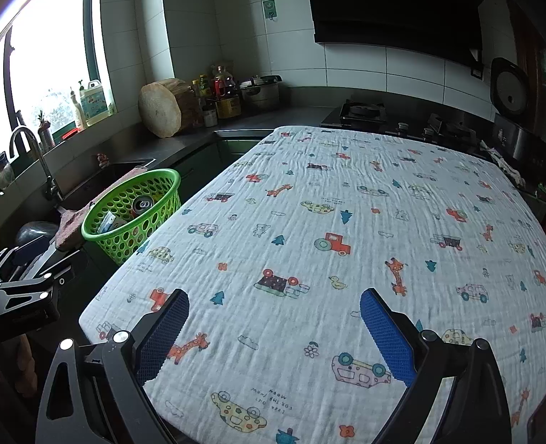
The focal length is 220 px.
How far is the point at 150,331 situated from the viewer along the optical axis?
0.227ft

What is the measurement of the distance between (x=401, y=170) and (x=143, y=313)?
514mm

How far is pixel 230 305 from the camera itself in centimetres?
21.5

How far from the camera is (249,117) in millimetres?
977

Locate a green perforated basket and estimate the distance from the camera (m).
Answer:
[125,233], 0.355 m

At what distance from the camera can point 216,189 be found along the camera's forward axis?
0.412 metres

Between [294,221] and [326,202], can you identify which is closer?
[294,221]

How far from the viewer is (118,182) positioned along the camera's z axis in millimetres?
581

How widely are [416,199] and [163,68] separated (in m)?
1.235

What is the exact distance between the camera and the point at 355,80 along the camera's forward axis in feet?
3.062

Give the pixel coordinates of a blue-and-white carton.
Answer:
(107, 222)

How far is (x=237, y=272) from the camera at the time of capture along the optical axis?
0.250m

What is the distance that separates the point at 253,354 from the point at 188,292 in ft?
0.356

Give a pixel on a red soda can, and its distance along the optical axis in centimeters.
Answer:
(142, 205), 43.1 centimeters

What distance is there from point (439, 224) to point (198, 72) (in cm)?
128.1

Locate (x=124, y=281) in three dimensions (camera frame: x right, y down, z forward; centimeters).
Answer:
(-20.7, 8.1, 24.9)

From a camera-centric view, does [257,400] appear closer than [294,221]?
Yes

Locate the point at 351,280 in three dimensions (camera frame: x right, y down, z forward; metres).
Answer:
(0.084, 0.063, 0.221)

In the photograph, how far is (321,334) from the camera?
17.9cm

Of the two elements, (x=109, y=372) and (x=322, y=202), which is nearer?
(x=109, y=372)
